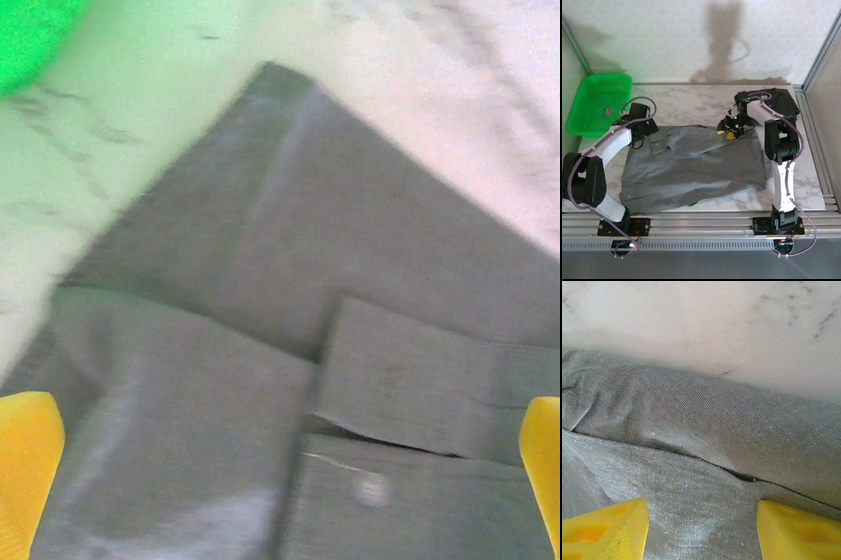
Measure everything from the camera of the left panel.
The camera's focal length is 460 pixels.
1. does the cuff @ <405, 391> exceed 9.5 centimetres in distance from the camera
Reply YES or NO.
YES
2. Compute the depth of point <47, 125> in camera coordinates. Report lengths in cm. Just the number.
17.2
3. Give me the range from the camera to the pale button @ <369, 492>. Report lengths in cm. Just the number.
18.1
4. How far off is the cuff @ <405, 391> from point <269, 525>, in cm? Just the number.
7.6
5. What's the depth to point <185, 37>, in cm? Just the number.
17.8
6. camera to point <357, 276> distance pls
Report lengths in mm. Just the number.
185
